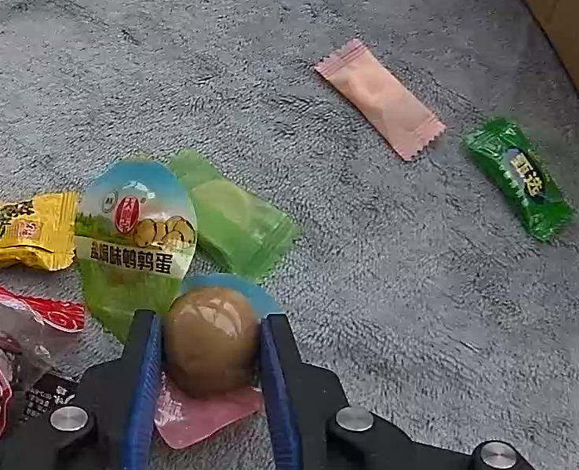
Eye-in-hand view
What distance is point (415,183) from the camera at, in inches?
Close to 6.2 inches.

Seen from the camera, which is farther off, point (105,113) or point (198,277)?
Looks like point (105,113).

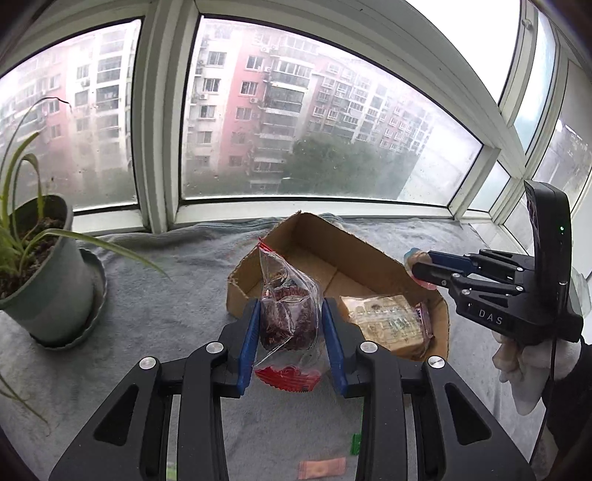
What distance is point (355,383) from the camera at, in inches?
Close to 2.5 inches.

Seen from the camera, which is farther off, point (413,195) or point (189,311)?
Looks like point (413,195).

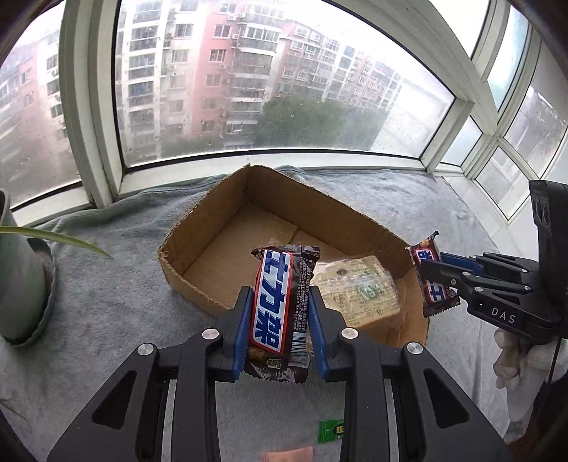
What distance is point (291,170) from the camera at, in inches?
Close to 13.6 inches.

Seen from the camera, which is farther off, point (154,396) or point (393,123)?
Looks like point (393,123).

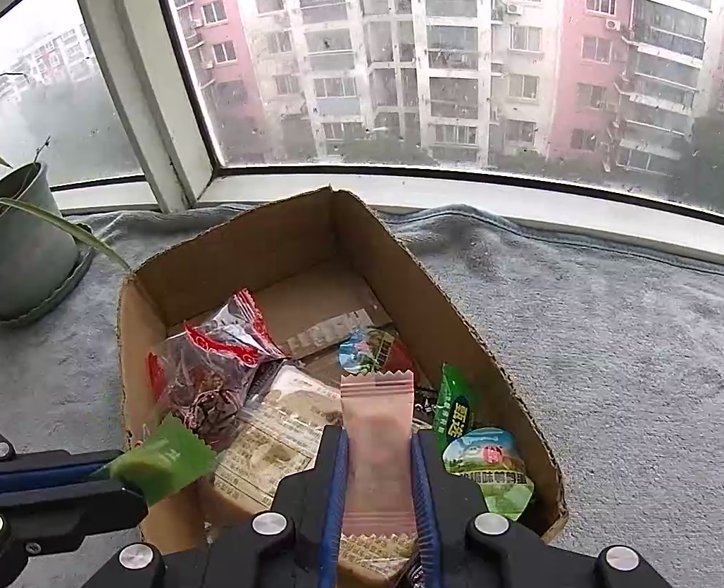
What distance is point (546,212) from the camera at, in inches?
Close to 13.0 inches.

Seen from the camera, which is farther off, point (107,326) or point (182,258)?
Looks like point (107,326).

